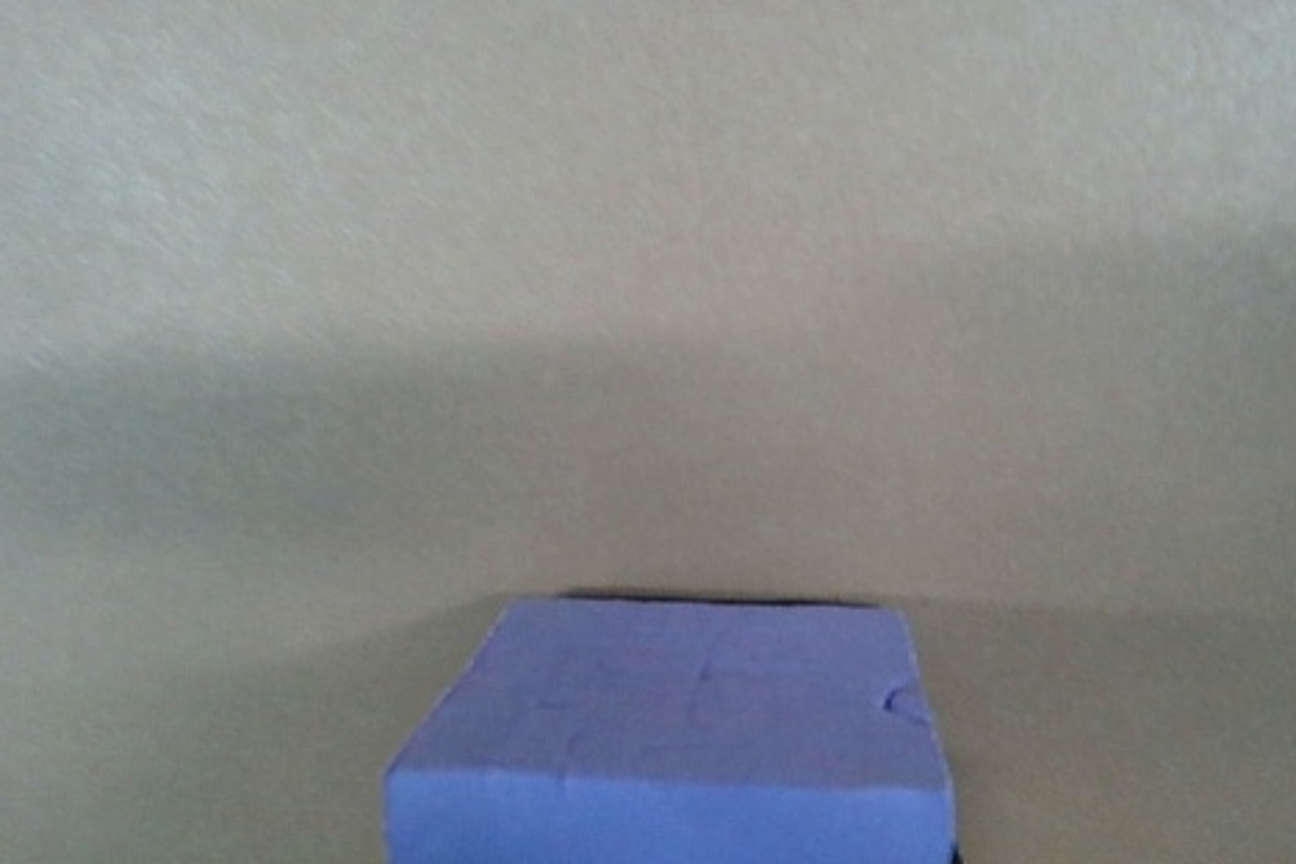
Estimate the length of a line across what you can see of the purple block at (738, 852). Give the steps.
Physical span ≈ 5.7 cm
Edges: (391, 852), (948, 852)
Span in the image = 948 − 391 = 557 px
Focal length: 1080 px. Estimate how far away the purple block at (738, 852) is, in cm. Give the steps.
Distance from the camera = focal length × physical span ÷ span in the image = 1080 × 5.7 ÷ 557 = 11.1 cm
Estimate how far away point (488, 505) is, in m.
0.169
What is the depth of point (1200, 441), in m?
0.162
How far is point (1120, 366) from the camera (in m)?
0.160
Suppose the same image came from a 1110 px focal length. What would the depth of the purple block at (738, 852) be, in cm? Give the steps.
Distance from the camera = focal length × physical span ÷ span in the image = 1110 × 5.7 ÷ 557 = 11.4 cm
